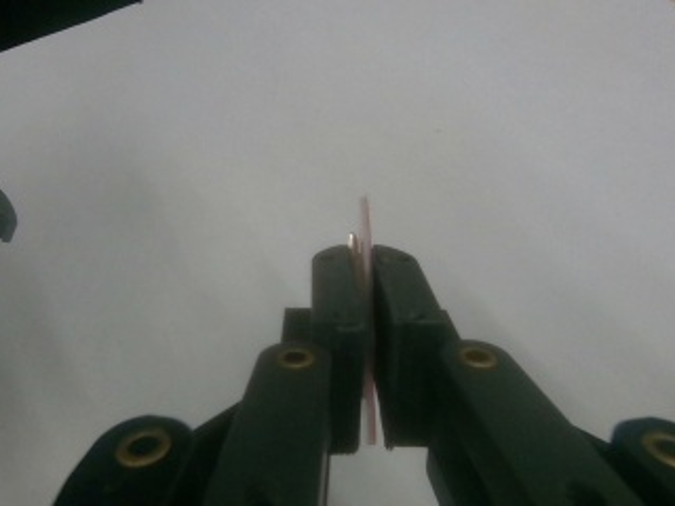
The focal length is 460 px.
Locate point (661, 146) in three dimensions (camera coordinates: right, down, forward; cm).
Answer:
(14.4, -4.8, 20.9)

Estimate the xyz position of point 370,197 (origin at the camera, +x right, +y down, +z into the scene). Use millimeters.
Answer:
(14, -24, 195)

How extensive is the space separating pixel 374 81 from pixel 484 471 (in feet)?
0.698

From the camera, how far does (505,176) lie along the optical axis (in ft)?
0.658

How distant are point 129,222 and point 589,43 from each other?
9.84 inches

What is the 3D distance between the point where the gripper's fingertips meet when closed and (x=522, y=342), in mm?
79

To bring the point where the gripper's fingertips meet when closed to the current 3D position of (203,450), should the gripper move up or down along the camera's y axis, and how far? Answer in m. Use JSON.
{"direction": "down", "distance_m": 0.017}

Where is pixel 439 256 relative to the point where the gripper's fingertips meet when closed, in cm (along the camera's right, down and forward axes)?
(3.5, -0.7, 6.7)

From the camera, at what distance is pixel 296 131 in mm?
217

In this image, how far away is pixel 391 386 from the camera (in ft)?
0.256

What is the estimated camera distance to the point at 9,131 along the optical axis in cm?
21.8

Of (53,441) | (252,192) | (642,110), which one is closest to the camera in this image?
(53,441)

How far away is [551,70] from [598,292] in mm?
127

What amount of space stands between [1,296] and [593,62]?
295 mm

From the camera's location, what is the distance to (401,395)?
0.077 meters

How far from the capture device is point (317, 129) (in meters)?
0.217

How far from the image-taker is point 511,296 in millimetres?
170

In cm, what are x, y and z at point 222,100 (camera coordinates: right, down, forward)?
(-5.8, -7.8, 22.9)

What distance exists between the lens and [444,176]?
20.1cm

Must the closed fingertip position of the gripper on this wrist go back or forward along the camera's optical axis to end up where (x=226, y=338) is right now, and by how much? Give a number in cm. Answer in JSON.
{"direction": "forward", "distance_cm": 4.9}

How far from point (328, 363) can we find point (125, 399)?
0.367 feet

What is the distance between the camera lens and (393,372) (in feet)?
0.253

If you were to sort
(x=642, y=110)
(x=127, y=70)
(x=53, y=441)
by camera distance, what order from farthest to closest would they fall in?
(x=127, y=70), (x=642, y=110), (x=53, y=441)

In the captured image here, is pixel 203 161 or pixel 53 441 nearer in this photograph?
pixel 53 441

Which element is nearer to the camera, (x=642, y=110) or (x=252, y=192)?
(x=252, y=192)

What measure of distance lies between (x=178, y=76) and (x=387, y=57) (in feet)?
0.366

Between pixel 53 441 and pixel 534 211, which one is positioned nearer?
pixel 53 441
